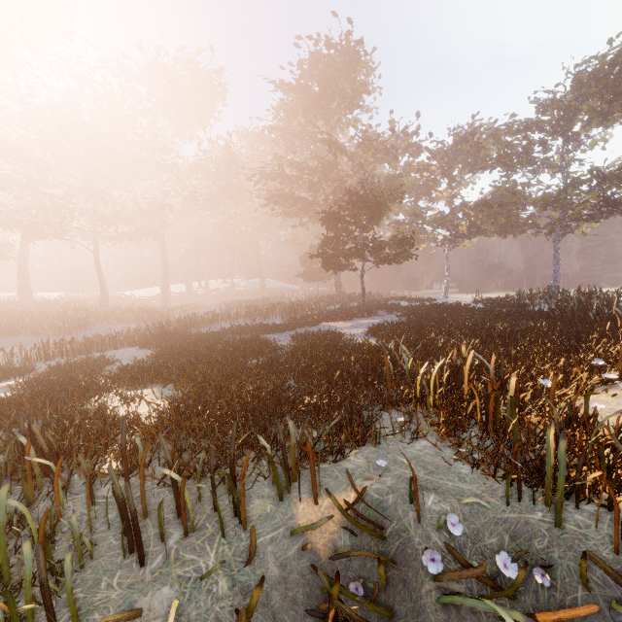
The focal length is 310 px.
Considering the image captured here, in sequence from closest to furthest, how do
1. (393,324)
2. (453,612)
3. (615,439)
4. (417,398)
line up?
1. (453,612)
2. (615,439)
3. (417,398)
4. (393,324)

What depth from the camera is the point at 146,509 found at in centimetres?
401

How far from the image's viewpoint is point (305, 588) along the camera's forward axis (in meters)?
3.38

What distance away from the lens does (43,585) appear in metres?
2.54

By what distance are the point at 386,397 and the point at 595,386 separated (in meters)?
4.23

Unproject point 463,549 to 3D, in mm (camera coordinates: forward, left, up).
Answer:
(3463, -1694, -2657)

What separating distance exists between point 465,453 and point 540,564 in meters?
1.41

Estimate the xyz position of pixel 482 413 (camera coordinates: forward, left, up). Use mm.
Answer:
(5820, -3210, -1919)

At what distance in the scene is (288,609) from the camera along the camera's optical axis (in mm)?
3240

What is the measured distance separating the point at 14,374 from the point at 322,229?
5095 centimetres

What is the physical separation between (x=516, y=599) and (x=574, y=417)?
10.5 feet

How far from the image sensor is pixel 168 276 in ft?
159

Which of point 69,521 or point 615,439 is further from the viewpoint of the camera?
point 69,521

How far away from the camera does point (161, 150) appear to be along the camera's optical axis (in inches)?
1464

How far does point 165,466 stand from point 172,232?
204ft

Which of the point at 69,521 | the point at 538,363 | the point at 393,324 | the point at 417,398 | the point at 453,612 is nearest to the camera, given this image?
the point at 453,612

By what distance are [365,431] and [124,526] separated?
12.7 feet

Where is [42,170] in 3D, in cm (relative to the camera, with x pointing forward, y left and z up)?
(3142, 2715, 1419)

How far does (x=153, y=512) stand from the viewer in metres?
4.12

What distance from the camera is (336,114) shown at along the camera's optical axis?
3366 cm

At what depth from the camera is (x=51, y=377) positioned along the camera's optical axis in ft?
35.4

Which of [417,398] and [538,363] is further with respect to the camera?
[538,363]

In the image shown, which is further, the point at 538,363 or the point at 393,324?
the point at 393,324
